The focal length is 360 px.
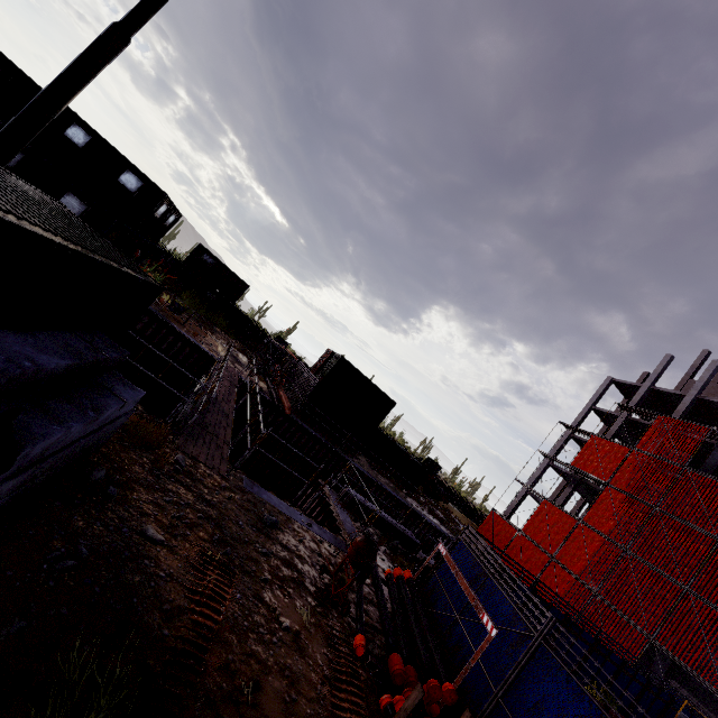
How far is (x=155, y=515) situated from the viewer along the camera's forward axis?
5.56m

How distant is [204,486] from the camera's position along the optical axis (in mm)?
7418

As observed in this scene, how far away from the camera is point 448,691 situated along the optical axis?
19.7 feet

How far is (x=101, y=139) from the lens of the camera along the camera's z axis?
18.0 meters

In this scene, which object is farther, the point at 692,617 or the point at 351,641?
the point at 692,617

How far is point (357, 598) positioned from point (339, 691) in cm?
258

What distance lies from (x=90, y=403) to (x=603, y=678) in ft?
60.9

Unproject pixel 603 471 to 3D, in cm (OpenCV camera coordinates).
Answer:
(2207, 1020, 3247)

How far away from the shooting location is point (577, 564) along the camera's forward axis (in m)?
29.1

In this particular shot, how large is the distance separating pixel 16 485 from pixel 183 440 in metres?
5.00

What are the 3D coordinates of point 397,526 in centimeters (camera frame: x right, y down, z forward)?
(157, 681, 1457)

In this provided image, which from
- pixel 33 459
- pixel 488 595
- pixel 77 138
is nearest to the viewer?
pixel 33 459

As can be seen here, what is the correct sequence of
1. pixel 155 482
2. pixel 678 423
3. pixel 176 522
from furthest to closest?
pixel 678 423 → pixel 155 482 → pixel 176 522

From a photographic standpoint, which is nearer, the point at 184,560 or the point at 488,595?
the point at 184,560

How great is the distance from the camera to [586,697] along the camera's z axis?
16.7 ft

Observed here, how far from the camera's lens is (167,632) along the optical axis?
3992 mm

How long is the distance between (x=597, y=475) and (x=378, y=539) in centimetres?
2888

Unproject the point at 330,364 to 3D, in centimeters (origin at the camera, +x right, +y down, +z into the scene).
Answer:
(-231, 41, 2900)

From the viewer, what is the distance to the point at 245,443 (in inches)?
837

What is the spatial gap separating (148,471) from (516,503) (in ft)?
134

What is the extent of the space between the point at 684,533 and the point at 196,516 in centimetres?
3624

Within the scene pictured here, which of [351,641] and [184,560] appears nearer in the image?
[184,560]

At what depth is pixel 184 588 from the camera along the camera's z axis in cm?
465
